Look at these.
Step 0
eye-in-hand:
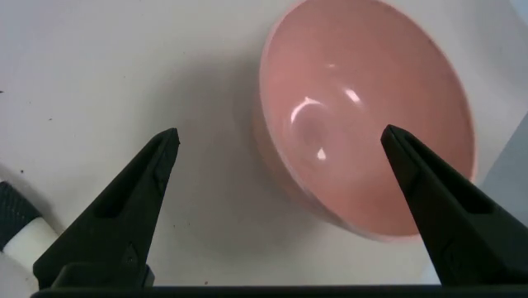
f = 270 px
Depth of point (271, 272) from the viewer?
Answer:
19.0 cm
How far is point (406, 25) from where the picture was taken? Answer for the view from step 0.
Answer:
18.3 cm
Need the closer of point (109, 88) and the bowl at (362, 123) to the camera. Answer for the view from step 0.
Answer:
point (109, 88)
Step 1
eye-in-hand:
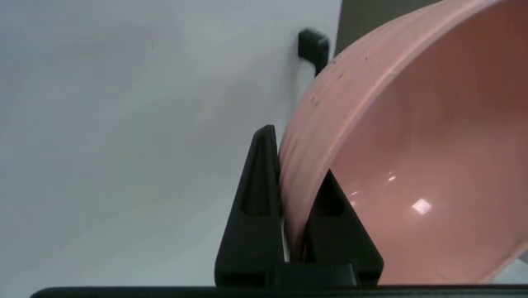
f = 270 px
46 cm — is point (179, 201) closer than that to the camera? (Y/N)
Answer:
Y
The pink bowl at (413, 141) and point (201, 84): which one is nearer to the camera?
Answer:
the pink bowl at (413, 141)
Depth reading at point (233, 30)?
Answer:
18.0 cm
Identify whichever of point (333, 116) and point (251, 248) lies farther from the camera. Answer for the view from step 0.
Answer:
point (333, 116)
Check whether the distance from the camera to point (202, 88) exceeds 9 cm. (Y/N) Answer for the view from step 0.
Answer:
Y
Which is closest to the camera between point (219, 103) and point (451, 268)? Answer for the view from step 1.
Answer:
point (451, 268)
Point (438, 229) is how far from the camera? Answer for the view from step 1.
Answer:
14.9 cm
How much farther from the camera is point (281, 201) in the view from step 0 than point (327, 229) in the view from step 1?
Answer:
13.3 cm
